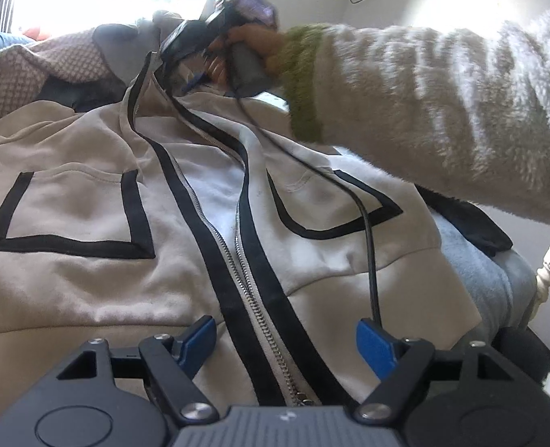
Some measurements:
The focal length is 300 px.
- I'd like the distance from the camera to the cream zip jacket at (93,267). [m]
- 0.136 meters
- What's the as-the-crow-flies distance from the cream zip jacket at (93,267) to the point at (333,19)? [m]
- 2.980 meters
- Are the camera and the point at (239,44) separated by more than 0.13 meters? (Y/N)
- Y
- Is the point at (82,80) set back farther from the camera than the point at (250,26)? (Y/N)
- Y
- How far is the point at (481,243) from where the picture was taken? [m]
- 0.433 meters
